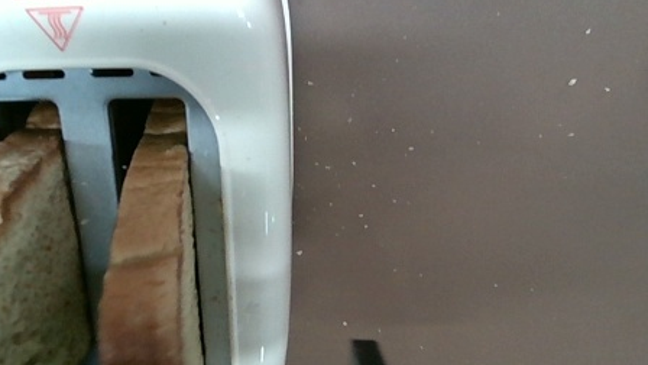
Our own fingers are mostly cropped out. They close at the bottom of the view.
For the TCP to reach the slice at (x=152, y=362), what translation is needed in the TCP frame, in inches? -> left 0.6; up 0.7; back 1.5
